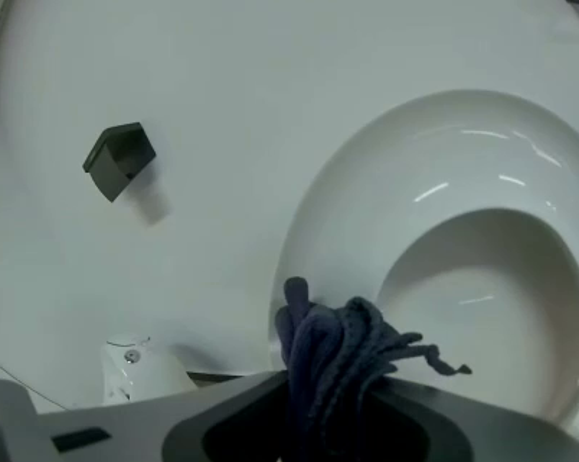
Q1. Compute the depth of the spot at (477, 290) in camera coordinates.
A. 6.8 in B. 4.7 in
A1. B. 4.7 in

Q2. Is the spot at (283, 65) farther from the camera than the spot at (195, 249)?
A. No B. Yes
A2. A. No

Q3. Tell me: the spot at (367, 79) or the spot at (270, 220), which is nearer the camera?
A. the spot at (367, 79) B. the spot at (270, 220)
A3. A. the spot at (367, 79)

Q4. How far from the spot at (270, 220) is the spot at (477, 290)?
A. 8.4 in B. 16.9 in
A4. B. 16.9 in

Q5. is the spot at (182, 196) more distant from the lens than the spot at (162, 248)
A. Yes B. No
A5. B. No

Q6. Now find how far the spot at (195, 249) is from the spot at (367, 79).
A. 36.5 in B. 23.0 in
A6. B. 23.0 in

Q7. The spot at (283, 65) to the spot at (162, 248), how far?
A. 11.2 in B. 23.7 in
A7. B. 23.7 in

